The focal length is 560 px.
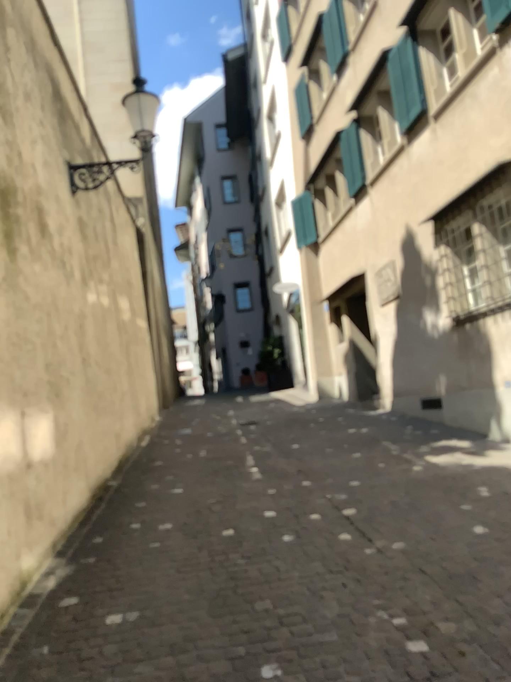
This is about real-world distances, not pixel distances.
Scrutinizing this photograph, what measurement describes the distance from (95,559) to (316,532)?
161 centimetres

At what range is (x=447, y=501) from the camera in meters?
4.60

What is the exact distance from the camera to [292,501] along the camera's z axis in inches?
196

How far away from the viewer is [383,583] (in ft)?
10.8

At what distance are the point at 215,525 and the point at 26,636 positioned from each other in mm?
1784

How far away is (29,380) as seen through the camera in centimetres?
414

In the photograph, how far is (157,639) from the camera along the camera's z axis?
287 cm

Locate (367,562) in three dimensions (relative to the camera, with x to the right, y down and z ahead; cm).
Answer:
(71, 144, 360)

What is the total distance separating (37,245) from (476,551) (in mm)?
4062

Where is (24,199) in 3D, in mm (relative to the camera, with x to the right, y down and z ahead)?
(-1895, -1134, 4551)

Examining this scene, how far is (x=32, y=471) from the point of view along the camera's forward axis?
386cm

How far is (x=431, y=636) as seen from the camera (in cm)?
269

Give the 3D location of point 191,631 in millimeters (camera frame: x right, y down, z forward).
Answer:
(-339, 1526, 2918)

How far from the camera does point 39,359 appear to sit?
439 cm

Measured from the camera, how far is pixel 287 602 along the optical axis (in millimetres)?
3152
